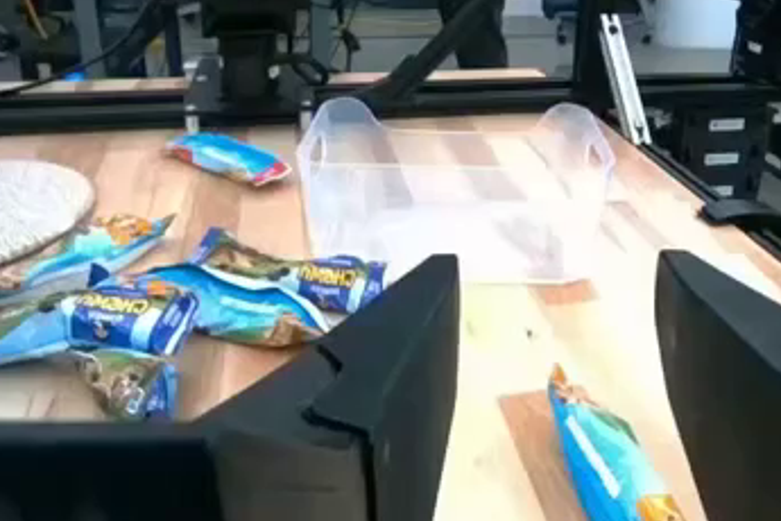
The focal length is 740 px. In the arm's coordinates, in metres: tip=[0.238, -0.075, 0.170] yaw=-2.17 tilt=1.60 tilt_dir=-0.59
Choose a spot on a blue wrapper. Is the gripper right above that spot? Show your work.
Blue wrapper: pixel (136, 320)
Going straight down, the gripper lands: below the image
Error right in the image: about -0.181 m
Error up in the image: about 0.215 m
Image right, in the arm's axes = (cos(yaw), sin(yaw)) = (cos(-2.17), sin(-2.17)) = (-0.564, -0.826)
Image up, in the arm's axes = (-sin(yaw), cos(yaw)) = (0.826, -0.564)
Move = error right * image right + error up * image up = -0.181 * (-0.564, -0.826) + 0.215 * (0.826, -0.564) = (0.280, 0.028) m
Goal = tip + move = (0.238, -0.075) + (0.280, 0.028) = (0.518, -0.047) m
Distance to move = sqrt(0.280^2 + 0.028^2) = 0.281 m
Lined up (within 0.02 m)? 0.281 >= 0.02, so no
